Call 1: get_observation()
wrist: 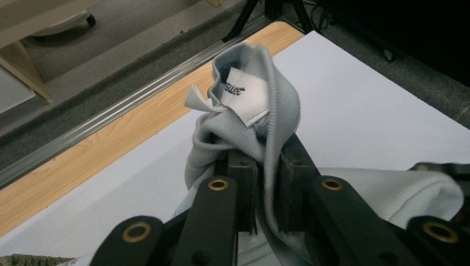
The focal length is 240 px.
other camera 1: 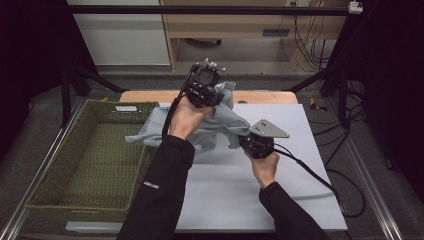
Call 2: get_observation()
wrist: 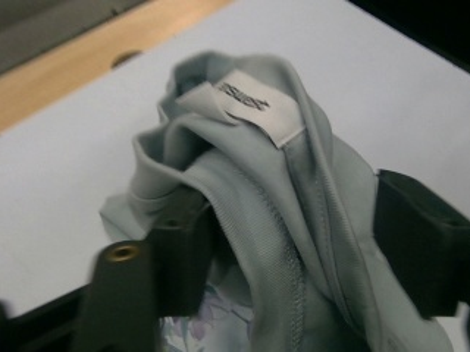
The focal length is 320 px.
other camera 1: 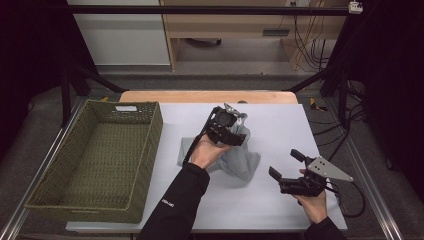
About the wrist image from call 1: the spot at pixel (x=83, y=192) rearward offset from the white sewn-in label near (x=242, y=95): 0.290m.
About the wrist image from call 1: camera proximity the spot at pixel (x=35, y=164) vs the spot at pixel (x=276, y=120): The spot at pixel (x=276, y=120).
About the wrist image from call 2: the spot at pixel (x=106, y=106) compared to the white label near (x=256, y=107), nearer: The white label near (x=256, y=107).
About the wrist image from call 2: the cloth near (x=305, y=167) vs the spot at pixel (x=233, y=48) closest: The cloth near (x=305, y=167).
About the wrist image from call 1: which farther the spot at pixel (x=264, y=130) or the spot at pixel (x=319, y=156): The spot at pixel (x=319, y=156).
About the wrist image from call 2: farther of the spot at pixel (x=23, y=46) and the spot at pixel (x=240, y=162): The spot at pixel (x=23, y=46).
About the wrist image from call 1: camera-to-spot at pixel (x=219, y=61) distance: 0.122m.
